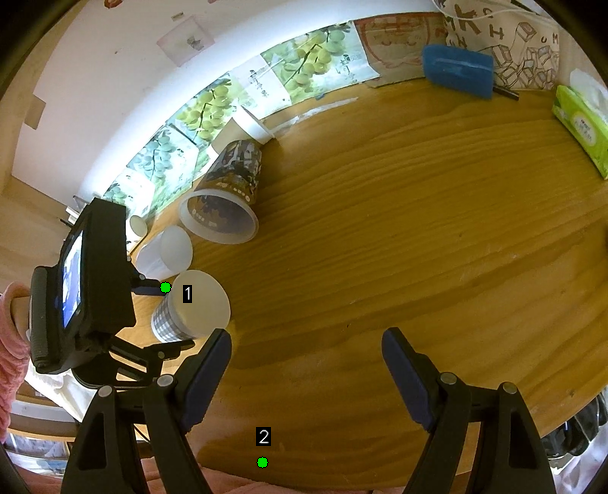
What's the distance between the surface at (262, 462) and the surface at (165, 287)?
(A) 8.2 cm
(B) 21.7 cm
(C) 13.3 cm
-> B
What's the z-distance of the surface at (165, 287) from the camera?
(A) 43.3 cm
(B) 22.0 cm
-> B
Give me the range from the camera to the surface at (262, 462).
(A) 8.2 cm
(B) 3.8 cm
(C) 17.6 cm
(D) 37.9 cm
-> C
